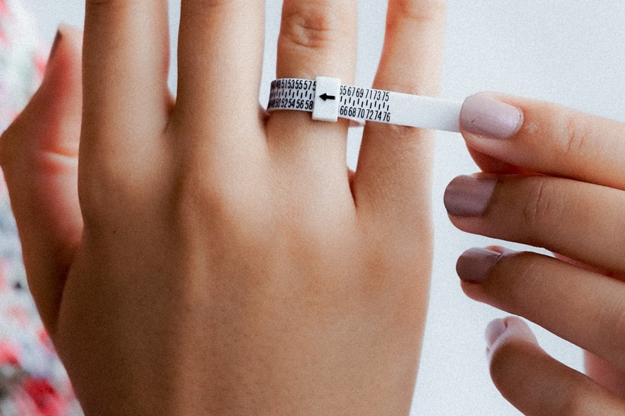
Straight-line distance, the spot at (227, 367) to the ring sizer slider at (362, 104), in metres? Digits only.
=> 0.061
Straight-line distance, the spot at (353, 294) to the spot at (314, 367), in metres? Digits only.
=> 0.017
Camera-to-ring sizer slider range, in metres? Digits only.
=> 0.311
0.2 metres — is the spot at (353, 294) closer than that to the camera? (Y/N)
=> N
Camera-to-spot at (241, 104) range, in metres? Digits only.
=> 0.312
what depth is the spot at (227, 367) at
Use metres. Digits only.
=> 0.307
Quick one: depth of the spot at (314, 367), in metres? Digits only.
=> 0.309
